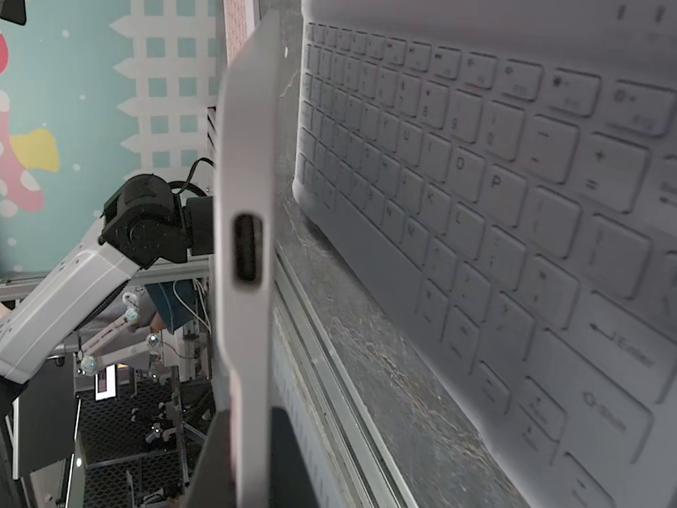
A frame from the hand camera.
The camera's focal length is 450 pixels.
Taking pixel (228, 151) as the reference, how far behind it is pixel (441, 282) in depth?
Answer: 12.4 cm
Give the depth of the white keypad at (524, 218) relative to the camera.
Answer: 14.1 cm
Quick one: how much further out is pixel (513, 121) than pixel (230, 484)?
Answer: 6.4 cm
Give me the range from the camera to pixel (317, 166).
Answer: 28.0 cm
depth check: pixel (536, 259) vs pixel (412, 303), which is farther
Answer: pixel (412, 303)
